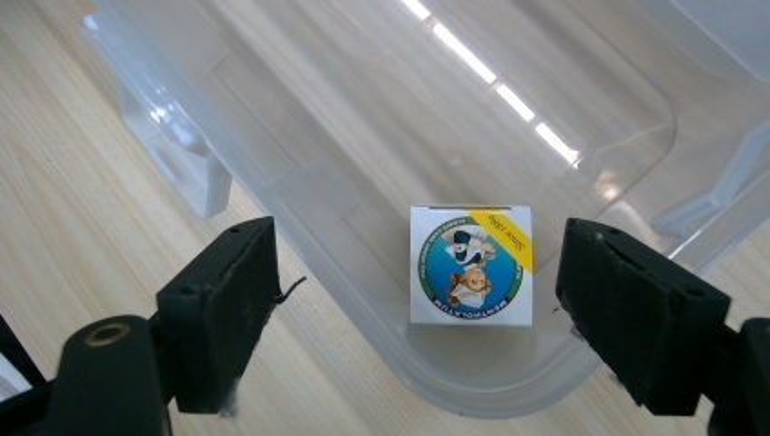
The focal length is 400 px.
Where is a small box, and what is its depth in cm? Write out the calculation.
Position in the image: (471, 240)
Endpoints: (411, 265), (531, 265)
Size in pixels = 531 − 411 = 120 px
Real size ≈ 4.4 cm
Depth = focal length × real size / size in pixels = 400 × 4.4 / 120 = 14.7 cm
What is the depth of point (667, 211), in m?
0.205
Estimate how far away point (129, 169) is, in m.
0.235
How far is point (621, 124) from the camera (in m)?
0.212
